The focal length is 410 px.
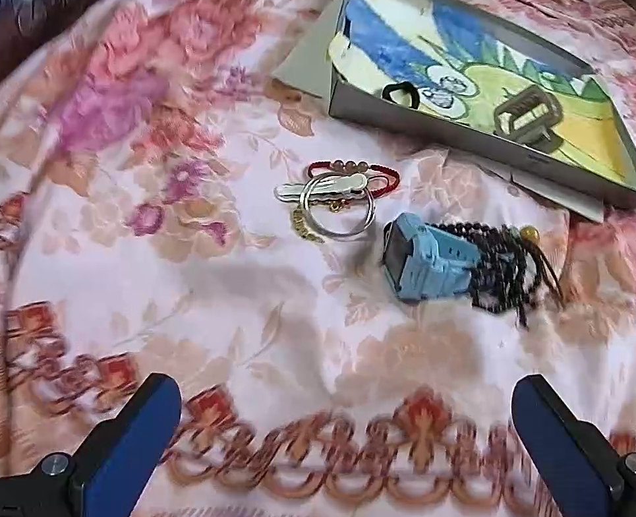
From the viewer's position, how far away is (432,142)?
316 millimetres

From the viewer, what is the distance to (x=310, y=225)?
24.7 cm

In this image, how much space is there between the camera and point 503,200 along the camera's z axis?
0.986 ft

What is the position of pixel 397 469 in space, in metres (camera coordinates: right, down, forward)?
(0.029, 0.079, 0.136)

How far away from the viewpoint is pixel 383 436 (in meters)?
0.15

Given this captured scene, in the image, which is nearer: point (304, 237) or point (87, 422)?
point (87, 422)

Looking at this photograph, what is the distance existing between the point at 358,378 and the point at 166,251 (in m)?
0.12

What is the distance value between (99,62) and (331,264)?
0.869 ft

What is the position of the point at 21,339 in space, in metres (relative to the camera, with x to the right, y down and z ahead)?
(-0.137, 0.036, 0.147)

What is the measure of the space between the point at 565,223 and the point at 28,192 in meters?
0.41

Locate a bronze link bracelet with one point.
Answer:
[528,113]

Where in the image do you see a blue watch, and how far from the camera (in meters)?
(422, 262), 0.215 meters

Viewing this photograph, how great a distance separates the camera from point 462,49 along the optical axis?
40.5cm

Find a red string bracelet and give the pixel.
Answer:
(383, 173)

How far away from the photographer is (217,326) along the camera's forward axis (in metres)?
0.20

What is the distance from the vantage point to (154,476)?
15.0 cm

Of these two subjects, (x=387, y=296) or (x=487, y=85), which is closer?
(x=387, y=296)

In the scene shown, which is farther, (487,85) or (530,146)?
(487,85)

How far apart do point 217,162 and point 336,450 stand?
18.4cm

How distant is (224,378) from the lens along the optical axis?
184 mm

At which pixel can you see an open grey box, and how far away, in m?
(451, 142), 0.309 m

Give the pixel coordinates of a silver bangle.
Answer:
[341, 212]
